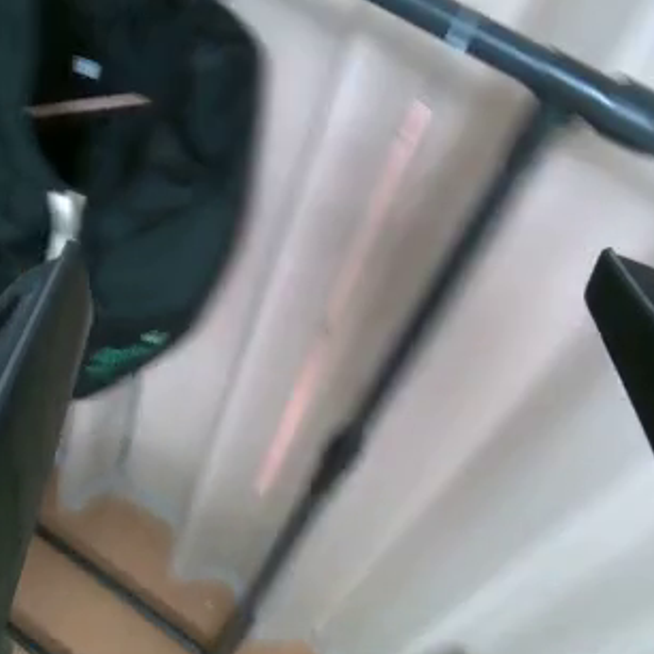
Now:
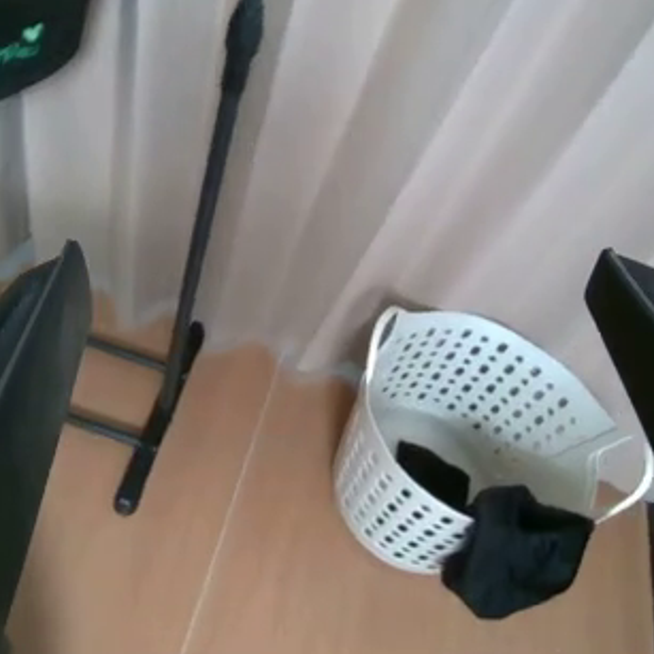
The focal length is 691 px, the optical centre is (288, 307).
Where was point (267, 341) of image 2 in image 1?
[315, 648]
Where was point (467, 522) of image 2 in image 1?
out of view
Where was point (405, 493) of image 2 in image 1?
out of view
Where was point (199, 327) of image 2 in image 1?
[252, 617]
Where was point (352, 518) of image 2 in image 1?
out of view
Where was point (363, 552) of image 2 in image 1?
out of view
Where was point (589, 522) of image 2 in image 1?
out of view
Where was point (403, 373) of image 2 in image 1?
out of view
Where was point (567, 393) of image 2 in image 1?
out of view
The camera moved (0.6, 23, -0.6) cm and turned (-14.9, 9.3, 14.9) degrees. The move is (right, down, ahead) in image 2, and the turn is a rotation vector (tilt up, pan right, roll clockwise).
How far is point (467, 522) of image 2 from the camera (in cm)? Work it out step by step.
Same point in image 1: out of view, so can't triangulate
Estimated depth ~ 99.2 cm
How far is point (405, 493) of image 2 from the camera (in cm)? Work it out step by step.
Same point in image 1: out of view, so can't triangulate
Estimated depth ~ 103.5 cm
